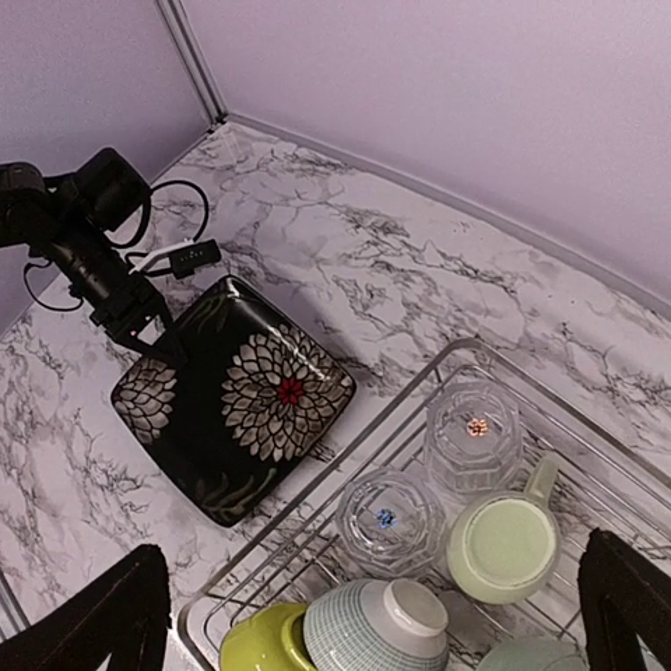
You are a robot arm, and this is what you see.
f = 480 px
Q: How much further along its pointing direction must the tool tip go to reach the level of the pale green mug at [503, 551], in centimeters? Format: JSON
A: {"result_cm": 11.0}
Q: For a student exercise: find the displacement, in the gripper frame, from the fingertips to the lime green bowl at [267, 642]. Use centimeters. Format: JSON Count left and down and forward as positive.
A: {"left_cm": 6.6, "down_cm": 21.1, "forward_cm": 8.6}
Q: Exercise: find the lateral displacement from the fingertips to the dark square plate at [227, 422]. Use centimeters. Format: JSON Use signs: + is left.
A: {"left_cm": 13.8}
Q: Relative to where the hand is now, is the pale green mug at [503, 551] left or right? Format: JSON
A: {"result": "right"}
Q: Guess how far the dark square plate is from the lens. Use centimeters. Format: JSON
A: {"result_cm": 45.3}
